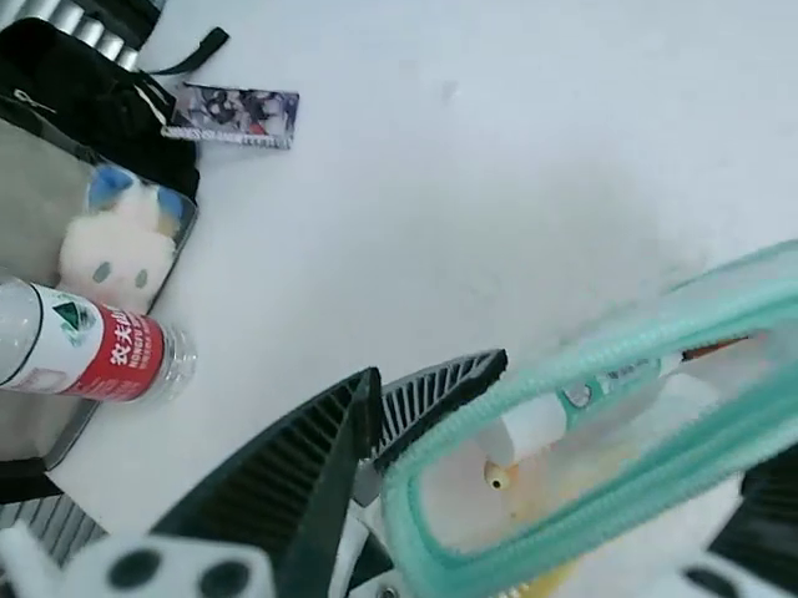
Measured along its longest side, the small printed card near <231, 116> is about 0.093 m.
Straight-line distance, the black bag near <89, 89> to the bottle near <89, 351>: 0.184 m.
